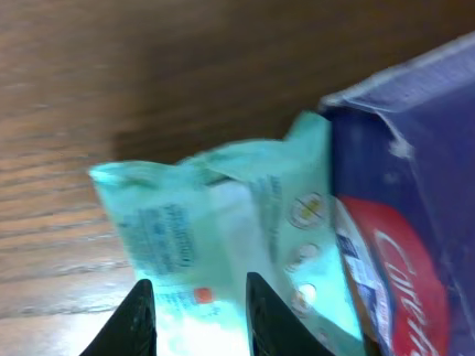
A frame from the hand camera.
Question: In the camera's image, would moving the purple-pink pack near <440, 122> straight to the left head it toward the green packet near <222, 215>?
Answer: Yes

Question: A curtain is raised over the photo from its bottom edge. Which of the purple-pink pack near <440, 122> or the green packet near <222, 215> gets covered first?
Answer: The green packet

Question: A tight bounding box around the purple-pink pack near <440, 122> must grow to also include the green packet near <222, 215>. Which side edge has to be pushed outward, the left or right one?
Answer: Left

